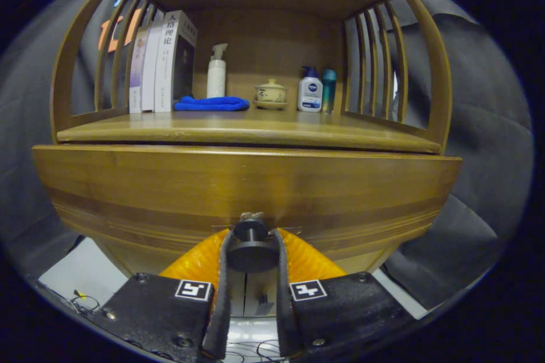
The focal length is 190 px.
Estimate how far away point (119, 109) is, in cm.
28.7
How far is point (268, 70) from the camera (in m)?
0.45
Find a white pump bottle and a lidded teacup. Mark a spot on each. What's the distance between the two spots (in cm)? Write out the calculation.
White pump bottle: pixel (217, 71), depth ≈ 39.9 cm
Lidded teacup: pixel (271, 93), depth ≈ 39.5 cm
Offset in the image plane ≈ 14.6 cm
Depth offset = 39.9 − 39.5 = 0.4 cm
Distance = √(offset in the image plane² + depth offset²) = √(14.6² + 0.4²) = 14.6 cm
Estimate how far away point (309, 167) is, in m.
0.14
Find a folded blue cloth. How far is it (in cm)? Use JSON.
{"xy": [212, 103], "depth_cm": 34.1}
